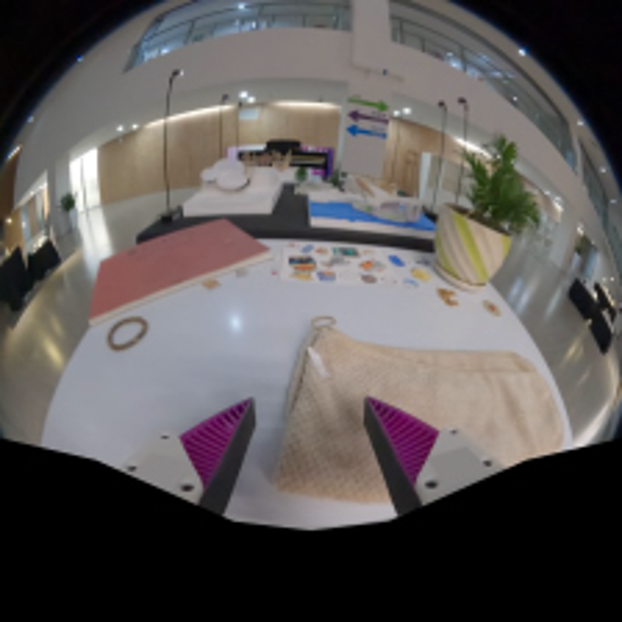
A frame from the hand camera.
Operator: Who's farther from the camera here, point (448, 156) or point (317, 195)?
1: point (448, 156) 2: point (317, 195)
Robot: 1
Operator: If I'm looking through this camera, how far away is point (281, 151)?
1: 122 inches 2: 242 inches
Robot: 1
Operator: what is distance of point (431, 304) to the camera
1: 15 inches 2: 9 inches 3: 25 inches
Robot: 1
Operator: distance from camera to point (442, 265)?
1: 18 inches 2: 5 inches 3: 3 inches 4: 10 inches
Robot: 1
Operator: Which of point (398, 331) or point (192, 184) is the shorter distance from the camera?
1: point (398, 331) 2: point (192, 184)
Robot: 1
